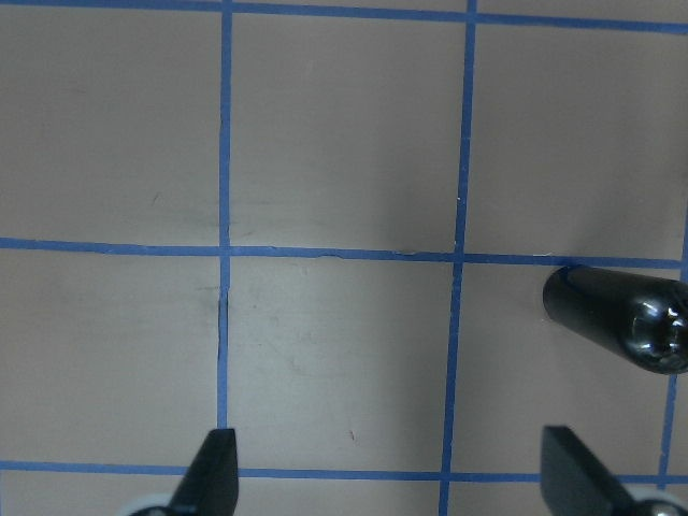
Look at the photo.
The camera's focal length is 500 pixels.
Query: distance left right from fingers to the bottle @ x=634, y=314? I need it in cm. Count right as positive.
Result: +19.9
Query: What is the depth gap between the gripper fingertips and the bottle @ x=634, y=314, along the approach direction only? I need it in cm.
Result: 20.4
